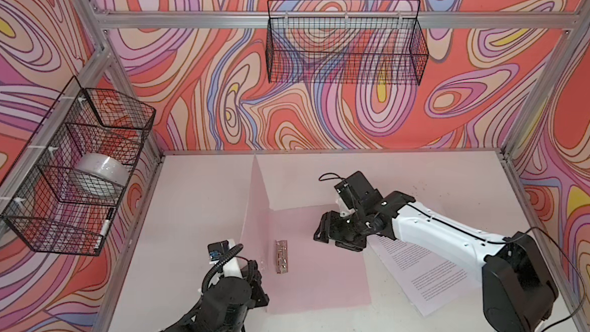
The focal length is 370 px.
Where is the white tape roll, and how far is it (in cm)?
(96, 173), 72.1 cm
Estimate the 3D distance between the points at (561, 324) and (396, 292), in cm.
43.0
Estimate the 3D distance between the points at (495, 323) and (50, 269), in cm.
85.4
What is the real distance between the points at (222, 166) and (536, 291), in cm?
100.2
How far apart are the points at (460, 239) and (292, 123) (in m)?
0.769
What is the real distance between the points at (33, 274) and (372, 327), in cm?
72.3
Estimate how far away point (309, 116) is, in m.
1.184
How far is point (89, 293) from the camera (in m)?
0.890
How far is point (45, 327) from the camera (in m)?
0.753
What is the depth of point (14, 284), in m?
0.680
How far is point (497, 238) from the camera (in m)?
0.533
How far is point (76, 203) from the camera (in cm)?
76.9
